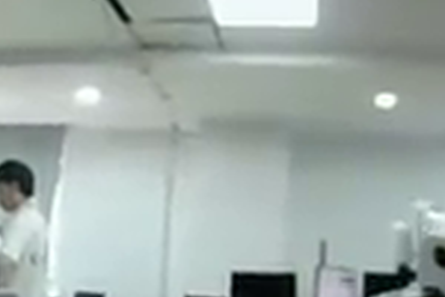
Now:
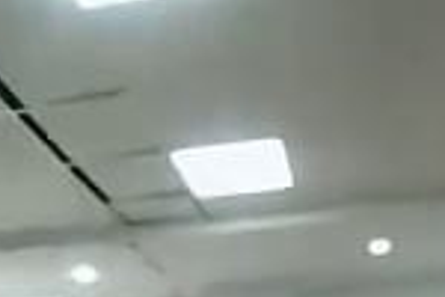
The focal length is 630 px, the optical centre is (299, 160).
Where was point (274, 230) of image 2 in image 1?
[286, 68]
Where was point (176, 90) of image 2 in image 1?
out of view
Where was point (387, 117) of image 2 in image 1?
out of view
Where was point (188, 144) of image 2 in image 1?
out of view
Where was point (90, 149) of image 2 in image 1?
out of view
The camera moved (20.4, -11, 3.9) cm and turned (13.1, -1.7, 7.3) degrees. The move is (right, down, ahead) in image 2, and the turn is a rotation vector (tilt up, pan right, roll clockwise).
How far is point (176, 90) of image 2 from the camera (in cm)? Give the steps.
Match in image 1: out of view, so can't triangulate
Depth ≈ 278.9 cm
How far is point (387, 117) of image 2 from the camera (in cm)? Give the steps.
Match in image 1: out of view, so can't triangulate
Depth ≈ 320.2 cm
